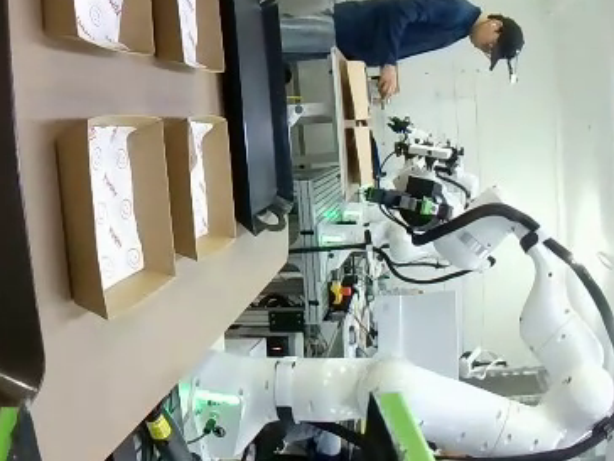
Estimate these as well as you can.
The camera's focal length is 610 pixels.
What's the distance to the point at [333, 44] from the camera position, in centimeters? 216.5 centimeters
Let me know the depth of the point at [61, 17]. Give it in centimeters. 38.5 centimeters
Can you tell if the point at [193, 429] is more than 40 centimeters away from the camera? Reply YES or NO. YES
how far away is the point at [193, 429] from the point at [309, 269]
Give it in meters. 1.606 meters
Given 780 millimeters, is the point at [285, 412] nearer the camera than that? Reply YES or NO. NO
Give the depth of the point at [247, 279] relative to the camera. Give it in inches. 33.7 inches
